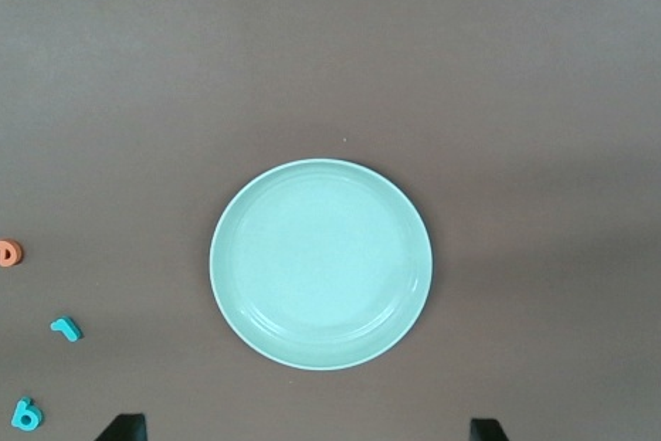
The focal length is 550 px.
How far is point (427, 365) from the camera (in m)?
0.542
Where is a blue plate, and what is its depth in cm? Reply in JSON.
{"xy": [319, 248], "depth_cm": 50.7}
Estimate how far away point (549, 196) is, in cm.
49.9
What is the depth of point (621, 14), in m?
0.460
